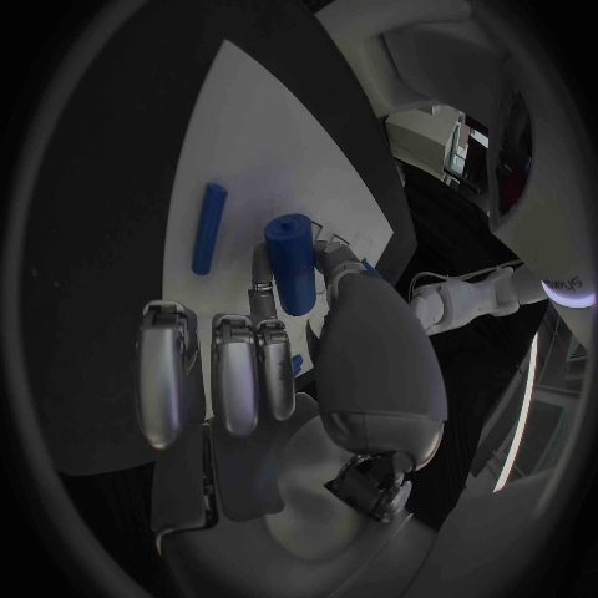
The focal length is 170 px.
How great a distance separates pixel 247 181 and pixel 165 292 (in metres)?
0.092

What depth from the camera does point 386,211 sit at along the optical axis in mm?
266

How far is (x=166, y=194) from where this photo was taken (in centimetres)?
7.8

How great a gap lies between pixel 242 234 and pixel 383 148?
0.685 feet

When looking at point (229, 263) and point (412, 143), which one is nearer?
point (229, 263)

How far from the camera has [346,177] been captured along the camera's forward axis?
0.542 feet

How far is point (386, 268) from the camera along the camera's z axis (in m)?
0.433

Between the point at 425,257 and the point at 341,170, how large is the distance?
1.358m

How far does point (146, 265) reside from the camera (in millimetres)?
90

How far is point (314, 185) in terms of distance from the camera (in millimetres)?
145

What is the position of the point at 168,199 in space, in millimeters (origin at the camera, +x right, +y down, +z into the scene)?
(-79, -50, 81)

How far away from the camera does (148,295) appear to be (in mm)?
101

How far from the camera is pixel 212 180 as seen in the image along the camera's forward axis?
91 mm

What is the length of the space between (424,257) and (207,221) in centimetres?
148.3

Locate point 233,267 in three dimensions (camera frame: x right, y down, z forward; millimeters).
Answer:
(-53, -22, 139)

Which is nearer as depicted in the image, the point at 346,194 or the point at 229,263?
the point at 229,263

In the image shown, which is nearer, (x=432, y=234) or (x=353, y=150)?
(x=353, y=150)
